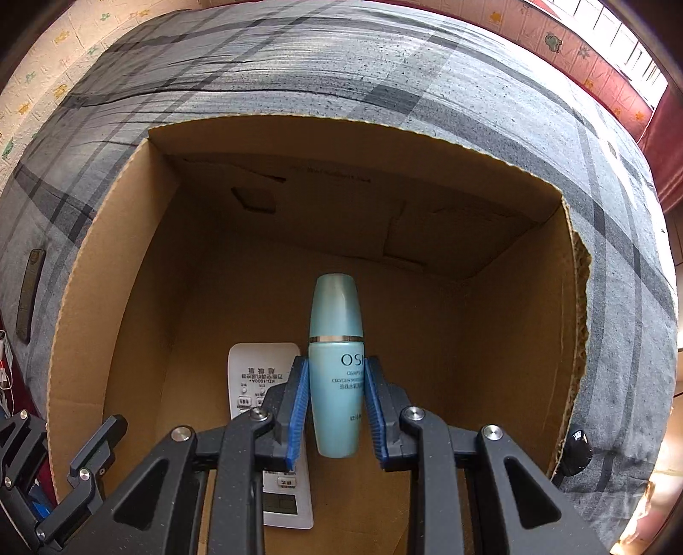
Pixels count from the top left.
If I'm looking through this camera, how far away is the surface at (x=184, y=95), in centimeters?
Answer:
27 cm
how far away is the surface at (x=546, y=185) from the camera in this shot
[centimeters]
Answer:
8 cm
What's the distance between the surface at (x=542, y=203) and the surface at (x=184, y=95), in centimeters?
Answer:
47 cm
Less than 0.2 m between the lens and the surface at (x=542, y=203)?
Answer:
yes
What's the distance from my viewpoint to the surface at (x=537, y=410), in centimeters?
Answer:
7 cm
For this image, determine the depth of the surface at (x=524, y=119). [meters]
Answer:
0.24 m
